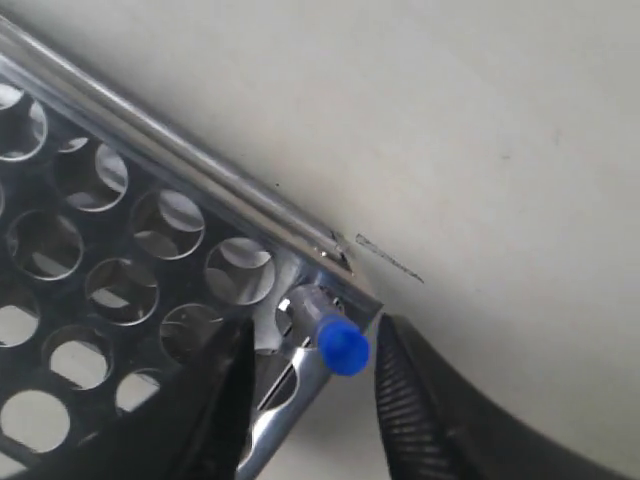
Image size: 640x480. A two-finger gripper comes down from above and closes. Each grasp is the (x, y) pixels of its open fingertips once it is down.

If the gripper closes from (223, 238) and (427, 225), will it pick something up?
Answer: No

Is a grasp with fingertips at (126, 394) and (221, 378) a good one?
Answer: No

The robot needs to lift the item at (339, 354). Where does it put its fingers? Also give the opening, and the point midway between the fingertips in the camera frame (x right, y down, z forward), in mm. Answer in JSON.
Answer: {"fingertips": [[254, 280], [407, 348]], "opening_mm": 51, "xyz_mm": [4, 29, 148]}

